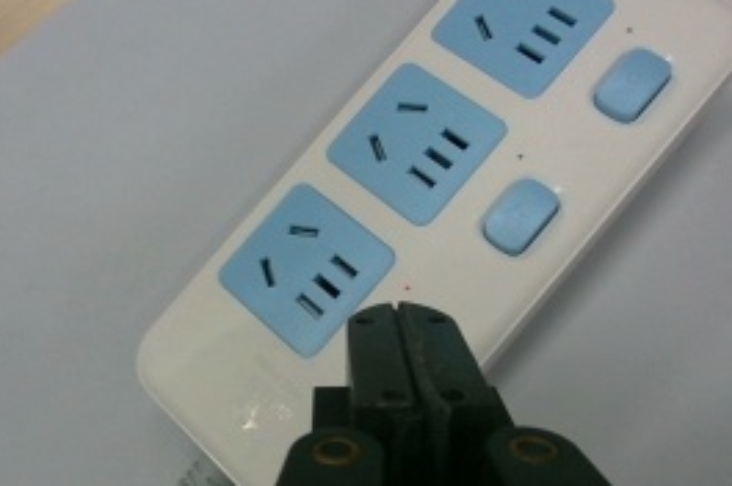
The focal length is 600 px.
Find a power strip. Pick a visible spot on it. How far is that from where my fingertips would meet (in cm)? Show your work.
Where the fingertips would meet: pixel (399, 352), depth ≈ 11.4 cm
Power strip: pixel (440, 208), depth ≈ 14.7 cm
Forward = object depth - fingertip depth = 14.7 - 11.4 = 3.3 cm
Right of the fingertips ≈ 1.3 cm
Down from the fingertips ≈ -3.3 cm
Distance = sqrt(forward^2 + right^2 + down^2) = sqrt(3.3^2 + 1.3^2 + (-3.3)^2) = 4.8 cm
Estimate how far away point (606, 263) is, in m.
0.166
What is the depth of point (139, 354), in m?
0.155
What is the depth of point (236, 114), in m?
0.201
